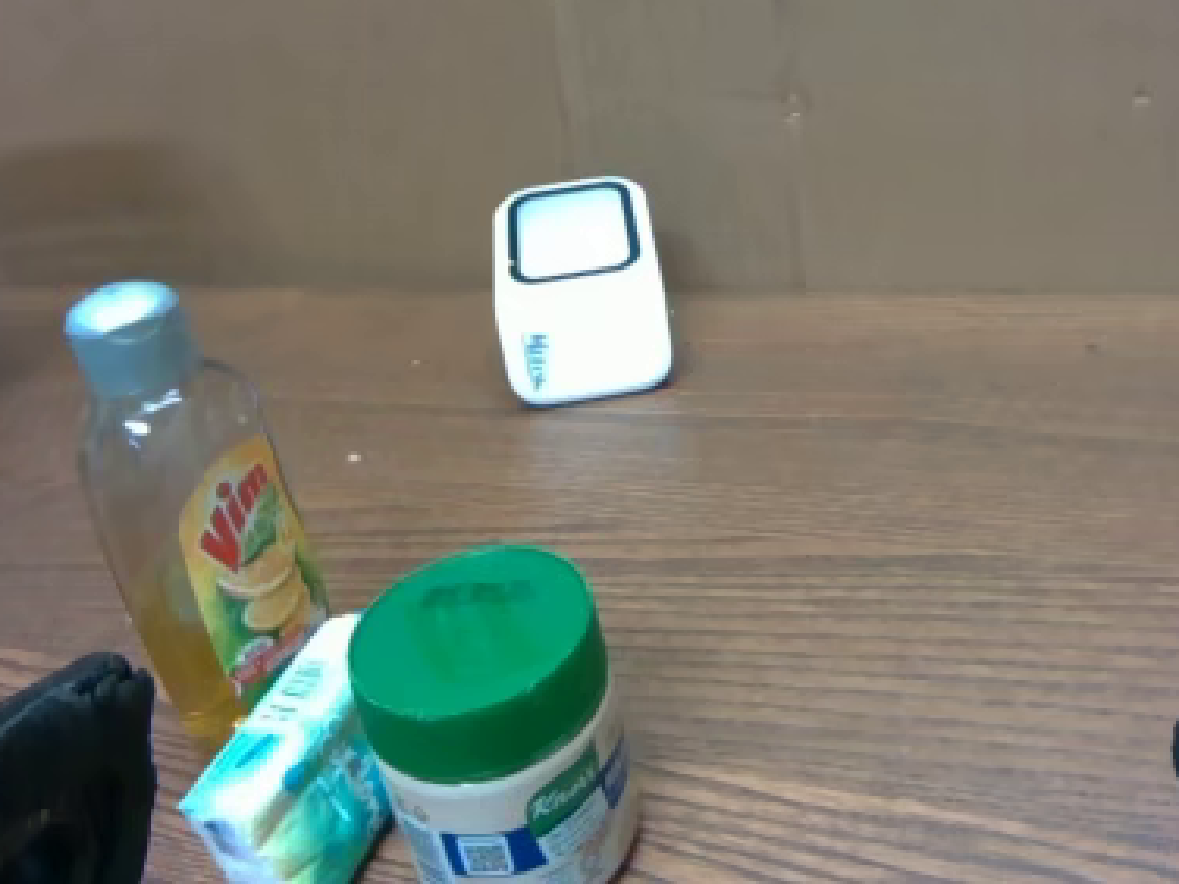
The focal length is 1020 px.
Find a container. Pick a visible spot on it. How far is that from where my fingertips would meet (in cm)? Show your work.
Where the fingertips would meet: at (693, 713), depth ≈ 9.5 cm
Container: at (478, 653), depth ≈ 25.7 cm
Forward = object depth − fingertip depth = 25.7 − 9.5 = 16.2 cm
Right of the fingertips ≈ -5.5 cm
Down from the fingertips ≈ 4.5 cm
Total distance = √(forward² + right² + down²) = √(16.2² + (-5.5)² + 4.5²) = 17.7 cm
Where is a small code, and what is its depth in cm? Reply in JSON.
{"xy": [487, 857], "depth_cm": 25.8}
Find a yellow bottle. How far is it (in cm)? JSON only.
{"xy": [180, 468], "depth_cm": 29.3}
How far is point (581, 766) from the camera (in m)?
0.260
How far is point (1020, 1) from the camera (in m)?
0.542
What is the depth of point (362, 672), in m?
0.257
